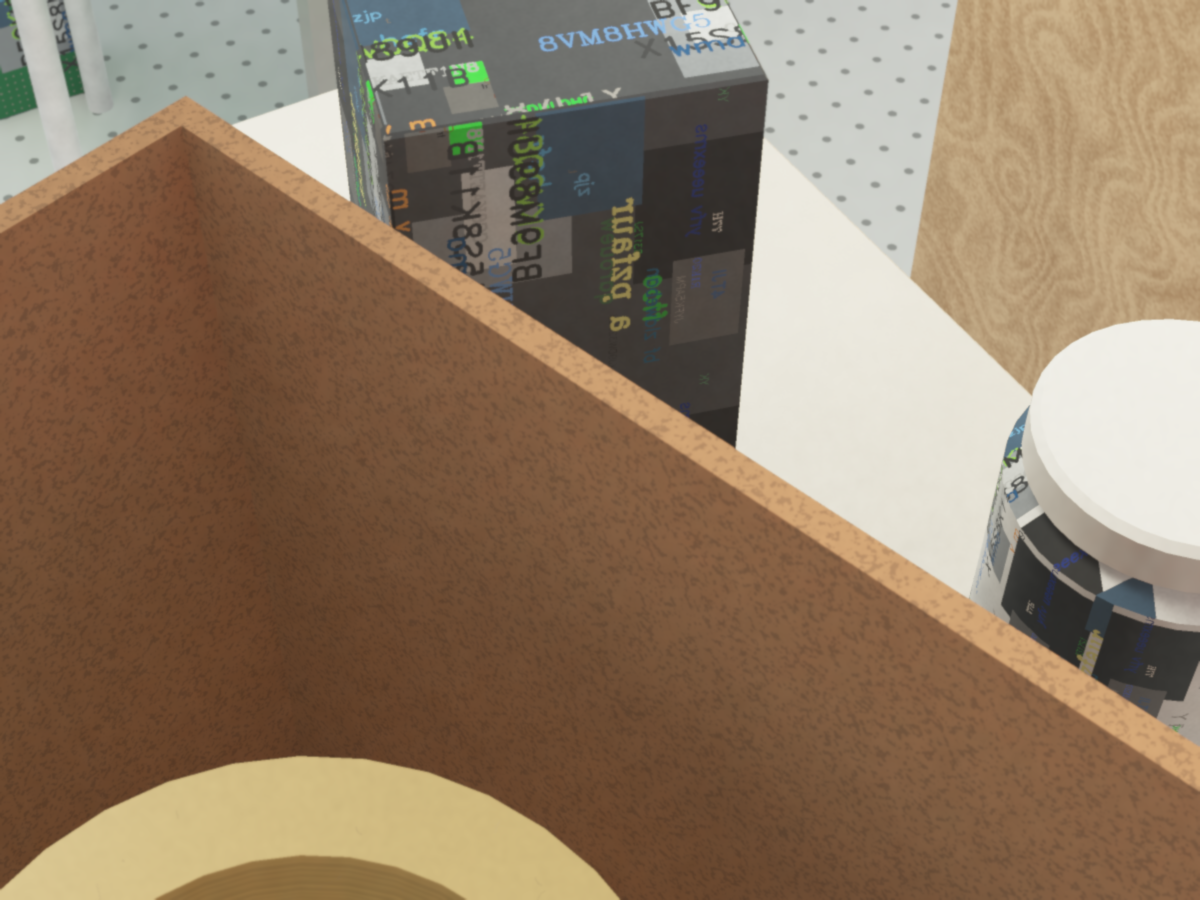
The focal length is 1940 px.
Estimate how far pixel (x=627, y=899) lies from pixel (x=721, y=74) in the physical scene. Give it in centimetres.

15.8 cm.

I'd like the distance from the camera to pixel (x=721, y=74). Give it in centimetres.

35.3 cm.

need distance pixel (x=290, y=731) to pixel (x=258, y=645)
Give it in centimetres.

3.8 cm.

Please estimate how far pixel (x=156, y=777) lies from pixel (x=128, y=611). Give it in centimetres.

5.5 cm.

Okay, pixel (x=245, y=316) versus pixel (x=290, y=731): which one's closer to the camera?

Pixel (x=245, y=316).

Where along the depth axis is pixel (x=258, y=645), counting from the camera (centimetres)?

42.3 cm.

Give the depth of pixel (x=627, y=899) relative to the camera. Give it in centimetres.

37.7 cm.

